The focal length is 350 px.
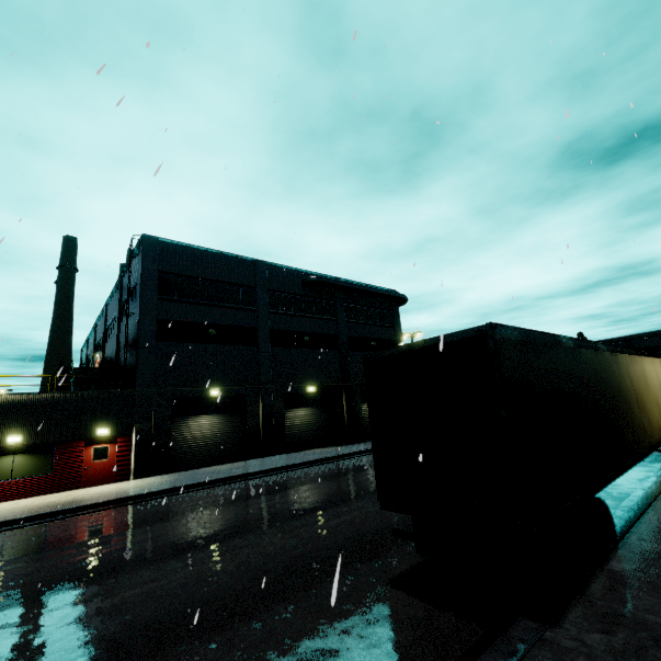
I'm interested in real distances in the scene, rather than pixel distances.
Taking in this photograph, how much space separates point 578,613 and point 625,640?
23.0 inches

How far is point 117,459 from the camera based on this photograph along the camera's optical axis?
64.1ft

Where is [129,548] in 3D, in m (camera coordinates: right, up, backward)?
(-5.21, -5.67, -9.28)

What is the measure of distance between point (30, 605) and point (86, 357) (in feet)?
156

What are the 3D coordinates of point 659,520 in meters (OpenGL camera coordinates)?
(6.72, -3.87, -7.12)

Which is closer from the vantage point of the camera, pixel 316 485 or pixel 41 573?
pixel 41 573

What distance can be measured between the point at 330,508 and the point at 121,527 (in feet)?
21.9

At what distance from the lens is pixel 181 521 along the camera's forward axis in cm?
1142

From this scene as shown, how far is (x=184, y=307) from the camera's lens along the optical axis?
2369cm

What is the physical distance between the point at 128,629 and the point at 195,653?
1527 mm

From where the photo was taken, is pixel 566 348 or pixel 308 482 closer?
pixel 566 348

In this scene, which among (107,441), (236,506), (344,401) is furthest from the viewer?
(344,401)

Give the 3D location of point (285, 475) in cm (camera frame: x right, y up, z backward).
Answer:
(-231, -747, -1827)

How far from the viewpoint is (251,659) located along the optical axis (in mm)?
4596

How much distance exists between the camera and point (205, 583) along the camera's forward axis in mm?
6860

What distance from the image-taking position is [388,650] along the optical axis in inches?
177

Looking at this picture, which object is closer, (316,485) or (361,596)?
(361,596)

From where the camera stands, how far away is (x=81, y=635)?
18.1 feet

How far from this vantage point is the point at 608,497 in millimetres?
9761

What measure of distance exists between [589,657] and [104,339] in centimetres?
3911

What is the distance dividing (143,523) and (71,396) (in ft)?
35.9

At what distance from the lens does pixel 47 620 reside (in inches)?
238

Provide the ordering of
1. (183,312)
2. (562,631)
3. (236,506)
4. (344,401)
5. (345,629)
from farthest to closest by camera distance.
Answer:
(344,401) > (183,312) > (236,506) > (345,629) > (562,631)
